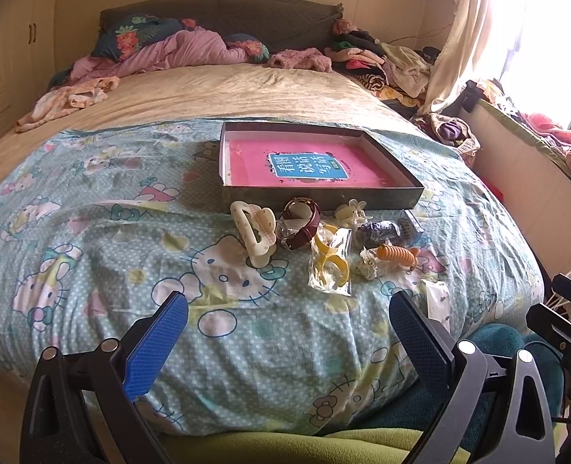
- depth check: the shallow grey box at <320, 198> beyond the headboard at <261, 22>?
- No.
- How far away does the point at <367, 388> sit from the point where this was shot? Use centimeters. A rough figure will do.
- Roughly 20 centimeters.
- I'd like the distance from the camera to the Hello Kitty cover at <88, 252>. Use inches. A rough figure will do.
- Roughly 9 inches.
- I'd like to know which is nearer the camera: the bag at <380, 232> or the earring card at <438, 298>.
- The earring card.
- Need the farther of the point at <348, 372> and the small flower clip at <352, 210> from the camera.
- The small flower clip at <352, 210>.
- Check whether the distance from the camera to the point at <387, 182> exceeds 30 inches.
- No.
